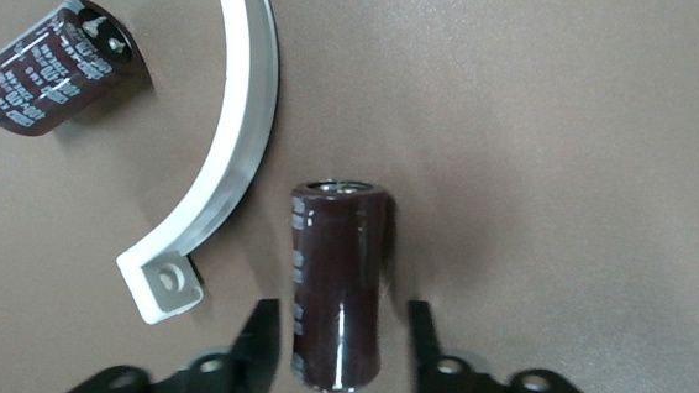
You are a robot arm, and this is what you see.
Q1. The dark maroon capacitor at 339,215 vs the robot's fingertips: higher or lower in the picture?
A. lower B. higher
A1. B

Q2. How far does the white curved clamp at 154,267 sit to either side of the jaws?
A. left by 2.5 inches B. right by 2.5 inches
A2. A

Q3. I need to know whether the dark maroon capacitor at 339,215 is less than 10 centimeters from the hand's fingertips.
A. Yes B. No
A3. A

